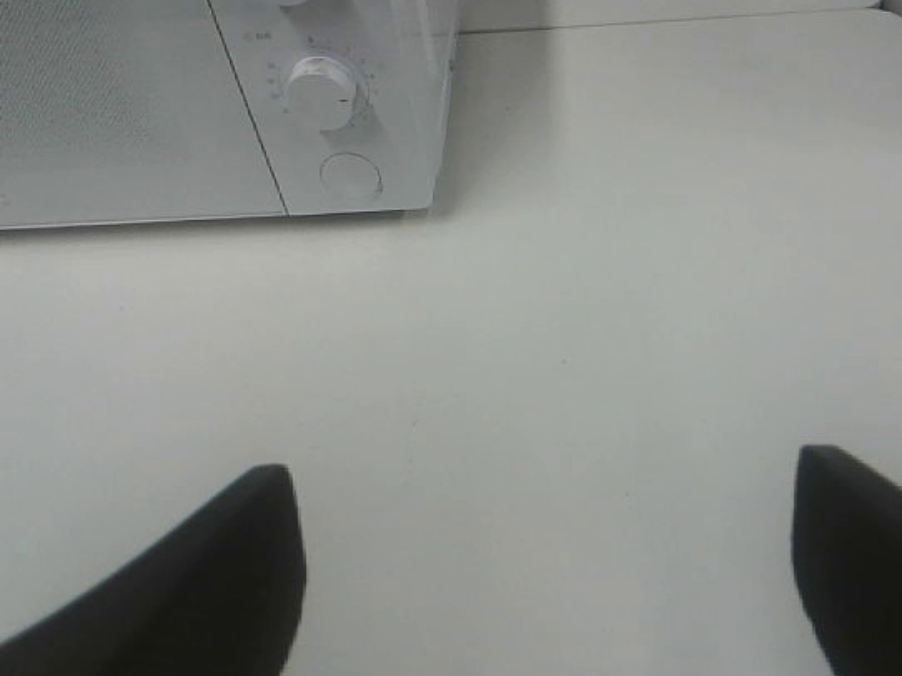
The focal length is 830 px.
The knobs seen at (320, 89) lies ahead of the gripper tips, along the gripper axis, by 352 mm.
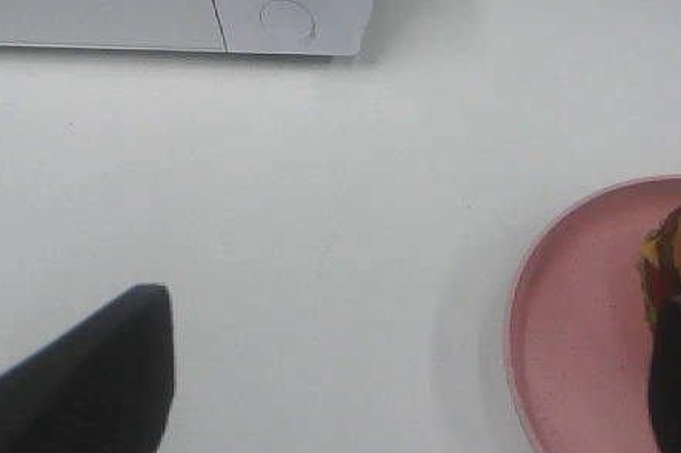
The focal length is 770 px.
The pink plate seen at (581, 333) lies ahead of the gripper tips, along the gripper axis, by 213 mm.
